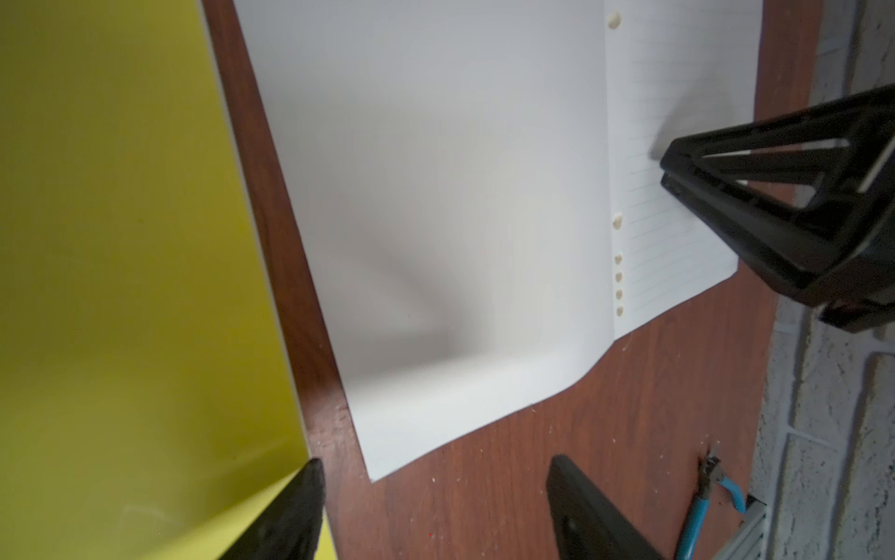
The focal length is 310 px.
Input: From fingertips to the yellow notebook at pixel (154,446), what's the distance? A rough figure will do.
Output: 8 centimeters
